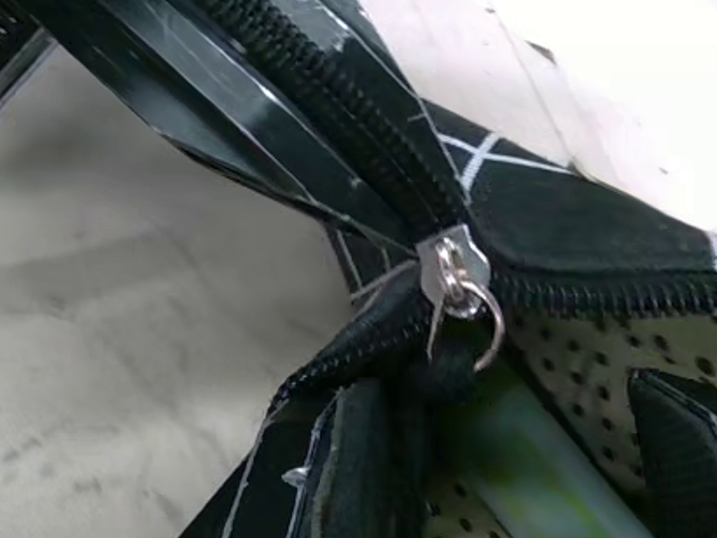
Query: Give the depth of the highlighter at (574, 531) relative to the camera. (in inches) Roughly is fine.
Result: about 5 in
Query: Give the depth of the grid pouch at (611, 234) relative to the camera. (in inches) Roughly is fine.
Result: about 4 in
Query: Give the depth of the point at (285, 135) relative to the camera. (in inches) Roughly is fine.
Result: about 4 in
